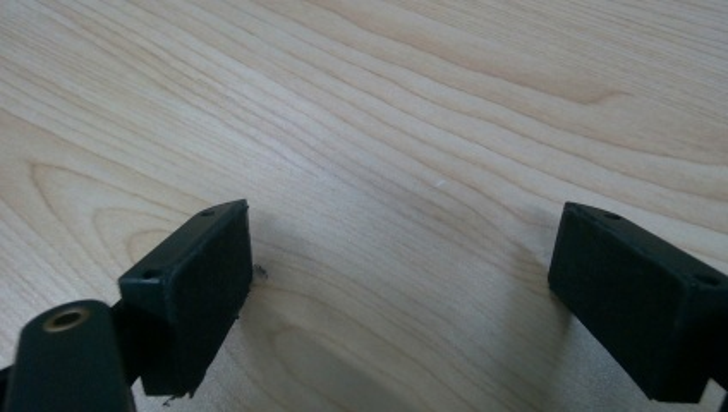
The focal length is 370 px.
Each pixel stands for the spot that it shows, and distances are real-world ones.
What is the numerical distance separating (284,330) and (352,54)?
0.102 m

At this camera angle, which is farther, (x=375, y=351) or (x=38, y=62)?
(x=38, y=62)

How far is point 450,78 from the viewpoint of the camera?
136 millimetres

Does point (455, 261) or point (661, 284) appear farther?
point (455, 261)

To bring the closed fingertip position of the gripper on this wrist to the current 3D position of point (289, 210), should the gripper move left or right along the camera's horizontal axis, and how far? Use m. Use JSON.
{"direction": "left", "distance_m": 0.031}

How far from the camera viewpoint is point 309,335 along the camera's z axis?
3.75 inches

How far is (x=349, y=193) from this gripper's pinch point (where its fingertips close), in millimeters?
17

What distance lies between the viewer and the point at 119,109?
130 mm

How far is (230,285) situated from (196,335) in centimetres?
1.5

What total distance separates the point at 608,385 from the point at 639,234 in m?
0.043

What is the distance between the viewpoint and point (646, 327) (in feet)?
0.210

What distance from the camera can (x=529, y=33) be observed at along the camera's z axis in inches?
5.77

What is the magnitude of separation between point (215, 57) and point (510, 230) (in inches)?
4.84

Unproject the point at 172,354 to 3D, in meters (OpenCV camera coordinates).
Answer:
(-0.031, 0.024, 0.061)

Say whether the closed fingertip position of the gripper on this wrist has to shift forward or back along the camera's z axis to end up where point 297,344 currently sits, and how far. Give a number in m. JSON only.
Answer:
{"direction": "back", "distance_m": 0.018}

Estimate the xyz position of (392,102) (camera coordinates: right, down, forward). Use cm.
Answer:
(1.0, -3.6, 13.1)

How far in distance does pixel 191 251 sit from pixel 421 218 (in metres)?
0.065

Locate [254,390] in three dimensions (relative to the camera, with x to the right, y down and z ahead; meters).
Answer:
(-0.026, 0.045, 0.090)

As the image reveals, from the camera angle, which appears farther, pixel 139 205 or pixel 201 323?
pixel 139 205

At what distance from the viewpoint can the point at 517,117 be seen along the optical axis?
127mm

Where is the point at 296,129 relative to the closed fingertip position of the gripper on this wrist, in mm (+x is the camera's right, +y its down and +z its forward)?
(-31, -32, 13)

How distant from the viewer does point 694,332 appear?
0.191 ft

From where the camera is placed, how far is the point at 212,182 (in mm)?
116

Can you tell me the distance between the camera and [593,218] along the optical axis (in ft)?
0.254

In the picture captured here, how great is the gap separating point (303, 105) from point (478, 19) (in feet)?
0.267

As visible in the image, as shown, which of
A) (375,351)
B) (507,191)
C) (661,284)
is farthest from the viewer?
(507,191)

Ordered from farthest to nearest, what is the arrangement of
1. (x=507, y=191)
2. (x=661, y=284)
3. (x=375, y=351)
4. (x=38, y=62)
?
(x=38, y=62) → (x=507, y=191) → (x=375, y=351) → (x=661, y=284)
